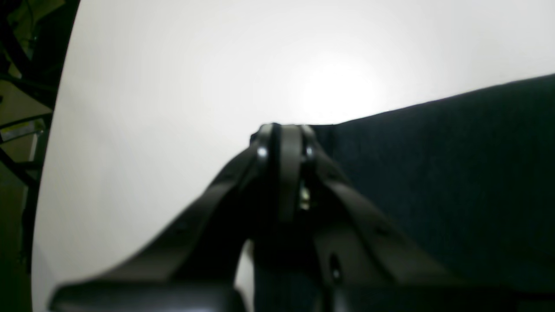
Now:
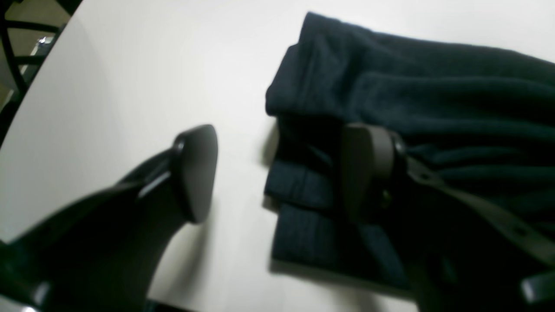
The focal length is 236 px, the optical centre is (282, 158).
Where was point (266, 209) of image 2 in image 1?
out of view
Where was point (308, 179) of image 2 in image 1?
out of view
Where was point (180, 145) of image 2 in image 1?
moved
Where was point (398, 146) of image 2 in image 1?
on the gripper
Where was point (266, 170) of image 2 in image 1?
out of view
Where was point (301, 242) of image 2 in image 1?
out of view
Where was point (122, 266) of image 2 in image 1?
on the gripper
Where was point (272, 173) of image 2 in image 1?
out of view
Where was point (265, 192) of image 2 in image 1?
out of view
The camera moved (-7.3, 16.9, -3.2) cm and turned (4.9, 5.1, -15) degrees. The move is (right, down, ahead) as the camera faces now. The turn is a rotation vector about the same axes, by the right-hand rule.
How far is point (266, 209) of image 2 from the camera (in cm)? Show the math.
Match in image 1: out of view, so can't triangulate
Estimated depth ~ 13.3 cm
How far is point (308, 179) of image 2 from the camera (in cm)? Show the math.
Match in image 1: out of view, so can't triangulate
Estimated depth ~ 12.7 cm
